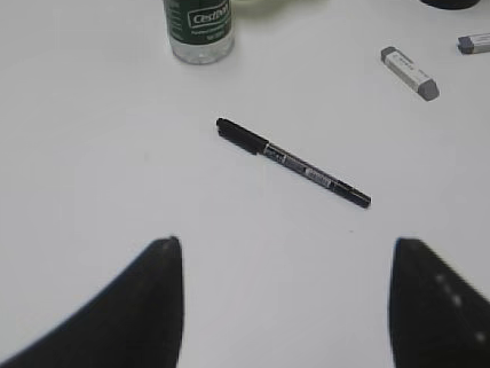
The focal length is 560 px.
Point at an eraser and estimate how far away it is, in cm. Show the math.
Position in the image: (395, 61)
Endpoints: (384, 50), (437, 97)
Size in the image = √((437 - 384)² + (97 - 50)²) = 71 px
Real size ≈ 6.6 cm
Distance from the camera = focal length × real size / size in the image = 560 × 6.6 / 71 = 52.1 cm
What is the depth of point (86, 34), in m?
0.540
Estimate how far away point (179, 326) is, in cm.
11.5
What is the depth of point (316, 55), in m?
0.528
